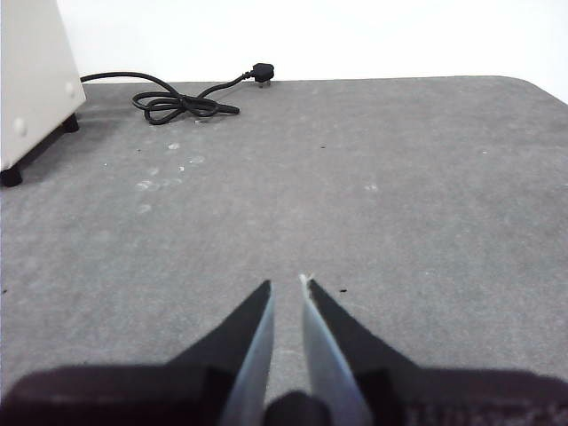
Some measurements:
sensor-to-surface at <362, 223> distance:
36 cm
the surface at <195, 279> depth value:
30 cm
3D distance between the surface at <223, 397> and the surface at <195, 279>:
24 cm
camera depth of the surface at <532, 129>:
52 cm
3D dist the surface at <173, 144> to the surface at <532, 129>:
46 cm
